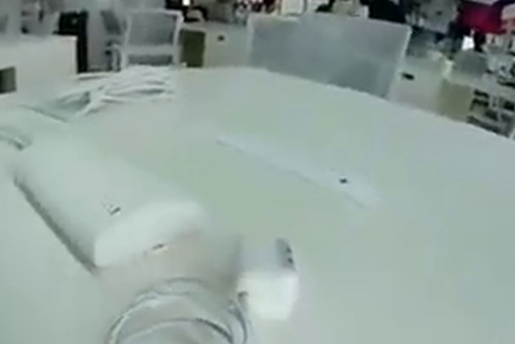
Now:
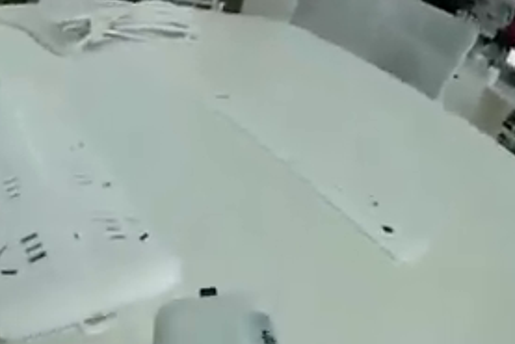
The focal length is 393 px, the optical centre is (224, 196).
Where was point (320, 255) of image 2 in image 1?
[298, 202]
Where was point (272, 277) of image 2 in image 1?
[266, 217]
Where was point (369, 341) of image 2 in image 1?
[343, 241]
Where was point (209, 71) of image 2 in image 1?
[191, 112]
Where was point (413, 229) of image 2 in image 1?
[378, 184]
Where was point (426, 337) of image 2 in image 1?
[388, 236]
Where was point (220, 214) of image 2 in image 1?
[222, 191]
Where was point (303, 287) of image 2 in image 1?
[289, 219]
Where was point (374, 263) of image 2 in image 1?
[340, 202]
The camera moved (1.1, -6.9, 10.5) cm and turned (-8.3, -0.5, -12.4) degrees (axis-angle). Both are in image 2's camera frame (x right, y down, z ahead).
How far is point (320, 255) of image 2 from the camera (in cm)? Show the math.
Same point in image 1: (298, 202)
Lens distortion: small
Without the rotation = (298, 202) rotated by (8.3, 0.5, 12.4) degrees = (305, 162)
Disparity in y = 162 - 255 = -93 px
Pixels from centre = 162 - 196 = -34 px
Depth = (focal length · move down - pixels from centre · move ahead) / disparity = (393 · (-6.9) - (-34) · 10.5) / (-93) = (-2711.7 - (-357)) / (-93) = -2354.7 / (-93) = 25.3 cm
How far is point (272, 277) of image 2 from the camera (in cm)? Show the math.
Same point in image 1: (266, 217)
Lens distortion: small
Without the rotation = (266, 217) rotated by (8.3, 0.5, 12.4) degrees = (270, 169)
Disparity in y = 169 - 277 = -108 px
Pixels from centre = 169 - 196 = -27 px
Depth = (focal length · move down - pixels from centre · move ahead) / disparity = (393 · (-6.9) - (-27) · 10.5) / (-108) = (-2711.7 - (-283.5)) / (-108) = -2428.2 / (-108) = 22.5 cm
